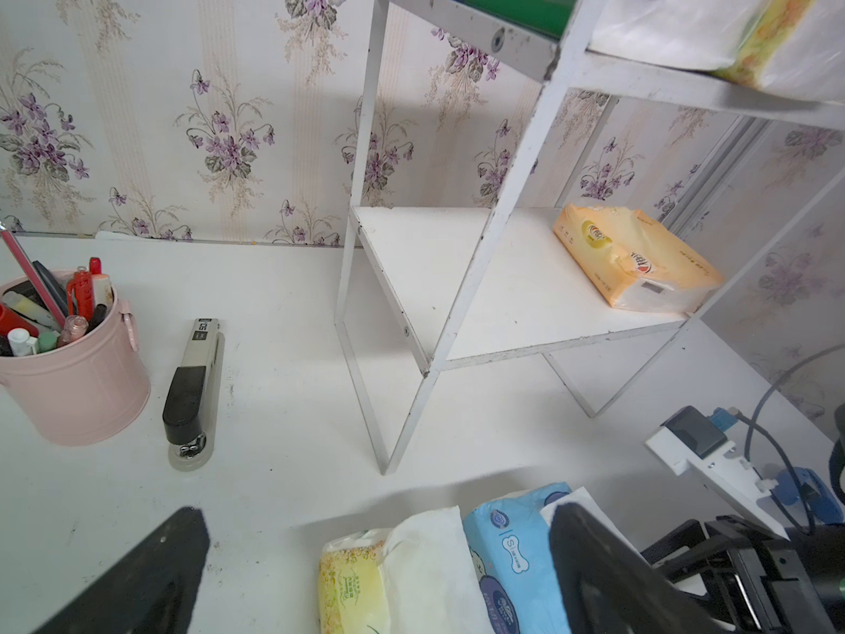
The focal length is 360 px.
To bring the stapler near x=193, y=385 within the gripper's grasp, should the gripper travel toward the camera image's left side?
A) no B) yes
Answer:
B)
Numbering them 1 and 2 from the right in this photo, which gets number 1, the stapler near x=193, y=385 or the pink pen cup near x=62, y=367?
A) the pink pen cup B) the stapler
Answer:
B)
